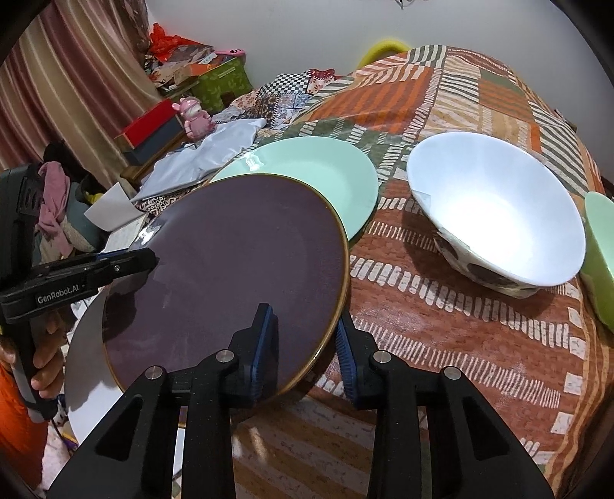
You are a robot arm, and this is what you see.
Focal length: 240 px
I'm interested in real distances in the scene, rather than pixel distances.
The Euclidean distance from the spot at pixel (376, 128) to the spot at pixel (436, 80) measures 21.3 cm.
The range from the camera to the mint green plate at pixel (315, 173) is 23.2 cm.
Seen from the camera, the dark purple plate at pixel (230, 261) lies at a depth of 16.0 cm.
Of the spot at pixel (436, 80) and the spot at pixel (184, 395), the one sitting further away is the spot at pixel (436, 80).
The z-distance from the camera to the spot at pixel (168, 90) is 107.1 cm.
